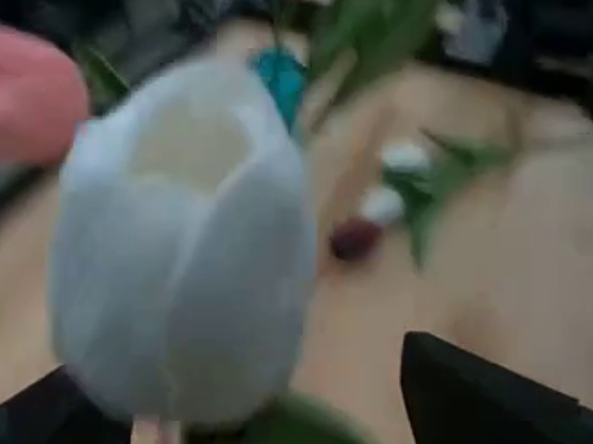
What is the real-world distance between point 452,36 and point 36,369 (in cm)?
63.8

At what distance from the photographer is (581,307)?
1.606 ft

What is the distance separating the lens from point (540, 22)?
378mm

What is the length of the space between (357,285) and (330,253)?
40 millimetres

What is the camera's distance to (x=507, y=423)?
0.076 meters

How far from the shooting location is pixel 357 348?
436 millimetres

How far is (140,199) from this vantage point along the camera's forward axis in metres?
0.067

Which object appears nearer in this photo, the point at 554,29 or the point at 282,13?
the point at 554,29

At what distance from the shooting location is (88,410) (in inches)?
2.89

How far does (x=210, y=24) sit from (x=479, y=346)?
1.747 ft

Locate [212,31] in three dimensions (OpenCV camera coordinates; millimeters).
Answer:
(-113, -249, 769)

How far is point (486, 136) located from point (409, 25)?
1.383 ft

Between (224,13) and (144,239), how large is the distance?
0.788m

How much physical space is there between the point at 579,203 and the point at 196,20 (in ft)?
1.639

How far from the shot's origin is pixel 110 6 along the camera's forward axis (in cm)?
255.3

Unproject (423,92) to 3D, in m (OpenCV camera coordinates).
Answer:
(0.145, -0.151, 0.715)

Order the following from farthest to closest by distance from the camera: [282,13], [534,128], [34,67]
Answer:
[282,13]
[534,128]
[34,67]

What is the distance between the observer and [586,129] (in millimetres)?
682

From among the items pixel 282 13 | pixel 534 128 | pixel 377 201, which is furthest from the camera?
pixel 282 13

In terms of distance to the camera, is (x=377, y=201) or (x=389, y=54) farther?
(x=377, y=201)

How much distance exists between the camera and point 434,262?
51.0cm

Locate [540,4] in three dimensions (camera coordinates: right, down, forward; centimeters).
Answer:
(25.8, -23.3, 67.8)

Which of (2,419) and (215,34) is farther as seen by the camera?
(215,34)
